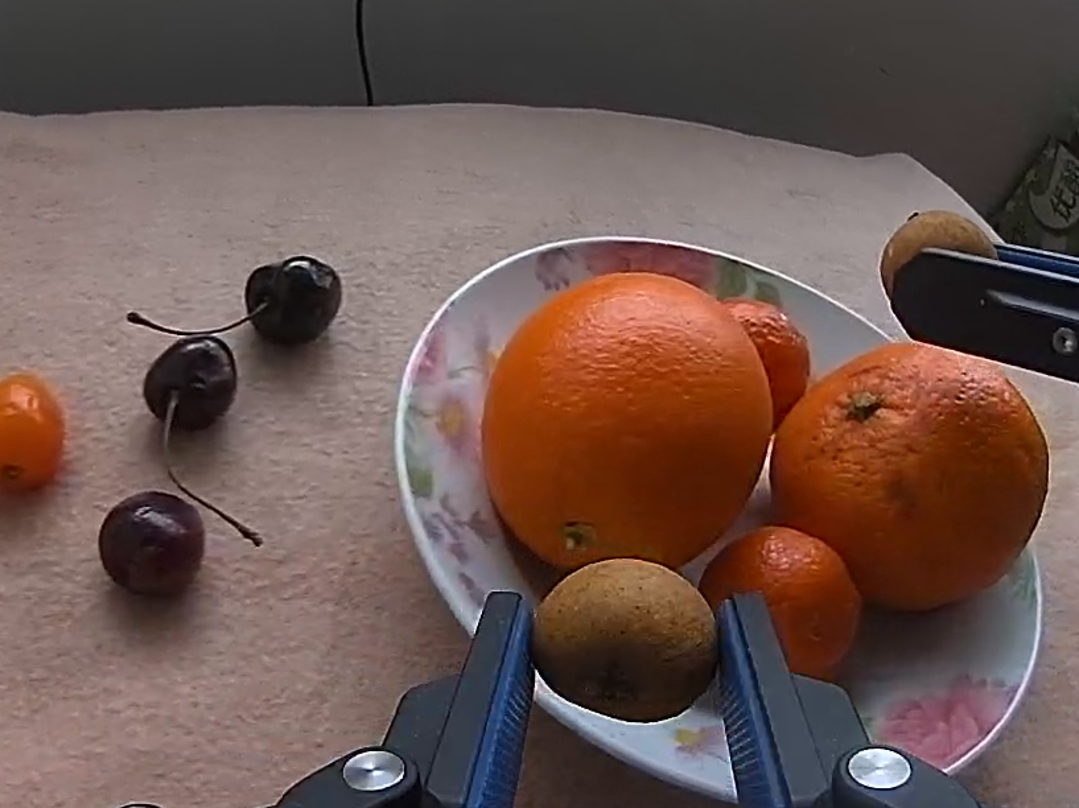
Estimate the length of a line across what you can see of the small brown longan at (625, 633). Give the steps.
Actual size ≈ 2.4 cm
Edge pixels: (625, 559), (625, 721)
Size in pixels = 721 - 559 = 162 px
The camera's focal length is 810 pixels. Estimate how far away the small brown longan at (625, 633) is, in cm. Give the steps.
Depth = focal length * actual size / size in pixels = 810 * 2.4 / 162 = 12.0 cm
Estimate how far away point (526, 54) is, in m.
0.470
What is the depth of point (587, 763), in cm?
16.3
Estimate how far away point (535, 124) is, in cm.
35.0
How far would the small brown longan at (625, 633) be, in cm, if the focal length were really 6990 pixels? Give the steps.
Depth = focal length * actual size / size in pixels = 6990 * 2.4 / 162 = 103.6 cm
